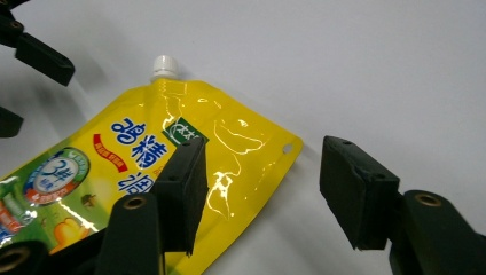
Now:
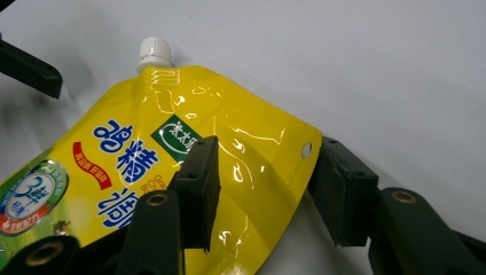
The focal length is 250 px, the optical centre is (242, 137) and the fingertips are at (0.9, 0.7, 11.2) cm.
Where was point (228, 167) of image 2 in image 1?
[224, 159]
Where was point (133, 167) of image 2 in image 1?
[146, 156]
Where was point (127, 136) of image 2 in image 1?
[141, 132]
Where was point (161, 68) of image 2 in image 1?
[171, 80]
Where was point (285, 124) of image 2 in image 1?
[270, 130]
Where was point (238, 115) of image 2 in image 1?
[233, 121]
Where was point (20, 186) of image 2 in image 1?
[45, 167]
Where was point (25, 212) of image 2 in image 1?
[54, 187]
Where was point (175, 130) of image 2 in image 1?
[182, 129]
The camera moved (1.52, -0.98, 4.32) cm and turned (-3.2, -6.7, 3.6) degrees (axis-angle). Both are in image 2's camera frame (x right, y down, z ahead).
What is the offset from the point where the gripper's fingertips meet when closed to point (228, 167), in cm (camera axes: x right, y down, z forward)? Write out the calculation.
Match in image 1: (224, 159)
Lens distortion: small
Without the rotation = (224, 159) rotated by (3.2, 6.7, -3.6) degrees = (254, 145)
Parallax in x = 254 − 228 = 26 px
Pixels from centre = 254 − 242 = 12 px
Depth = (focal length × move right − pixels from centre × move ahead) ÷ parallax = (250 × 1.52 − 12 × 4.32) ÷ 26 = (380 − 51.84) ÷ 26 = 328.16 ÷ 26 = 12.6 cm
Right of the camera = (x − centre x) × depth ÷ focal length = (228 − 242) × 12.6 ÷ 250 = -0.7 cm
Down from the camera = (y − centre y) × depth ÷ focal length = (167 − 137) × 12.6 ÷ 250 = 1.5 cm
From the fingertips = (right, down, depth) − fingertips = (-0.7, 1.5, 12.6) − (0.9, 0.7, 11.2) = (-1.6, 0.8, 1.4) cm
Between the fingers? maybe
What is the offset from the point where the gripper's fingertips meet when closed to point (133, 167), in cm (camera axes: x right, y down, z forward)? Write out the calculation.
Match in image 1: (146, 156)
Lens distortion: small
Without the rotation = (146, 156) rotated by (3.2, 6.7, -3.6) degrees = (179, 146)
Parallax in x = 179 − 133 = 46 px
Pixels from centre = 179 − 242 = -63 px
Depth = (focal length × move right − pixels from centre × move ahead) ÷ parallax = (250 × 1.52 − (-63) × 4.32) ÷ 46 = (380 − (-272.16)) ÷ 46 = 652.16 ÷ 46 = 14.2 cm
Right of the camera = (x − centre x) × depth ÷ focal length = (133 − 242) × 14.2 ÷ 250 = -6.2 cm
Down from the camera = (y − centre y) × depth ÷ focal length = (167 − 137) × 14.2 ÷ 250 = 1.7 cm
From the fingertips = (right, down, depth) − fingertips = (-6.2, 1.7, 14.2) − (0.9, 0.7, 11.2) = (-7.1, 1.0, 3.0) cm
Between the fingers? no
